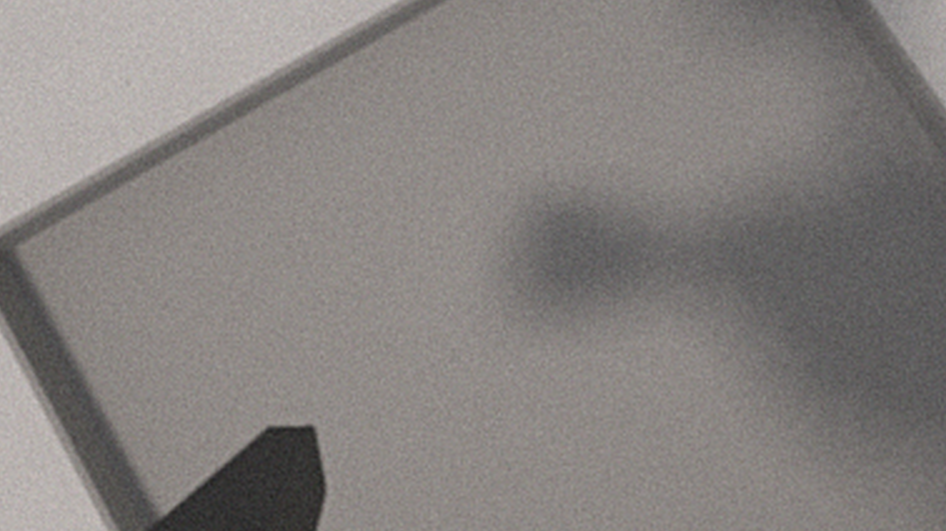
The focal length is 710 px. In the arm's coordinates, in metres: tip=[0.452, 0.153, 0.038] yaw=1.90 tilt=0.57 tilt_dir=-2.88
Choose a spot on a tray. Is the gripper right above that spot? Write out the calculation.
Tray: at (579, 311)
Where the gripper would land: (568, 373)
Offset right in the image ≈ 0.004 m
Offset up in the image ≈ 0.018 m
Image right, in the arm's axes = (cos(yaw), sin(yaw)) = (cos(1.90), sin(1.90)) = (-0.323, 0.946)
Image up, in the arm's axes = (-sin(yaw), cos(yaw)) = (-0.946, -0.323)
Move = offset right × image right + offset up × image up = 0.004 × (-0.323, 0.946) + 0.018 × (-0.946, -0.323) = (-0.018, -0.002) m
Target = tip + move = (0.452, 0.153) + (-0.018, -0.002) = (0.434, 0.151) m
Distance to move = √((-0.018)² + (-0.002)²) = 0.018 m
Lined up (within 0.02 m)? 0.018 < 0.02, so yes
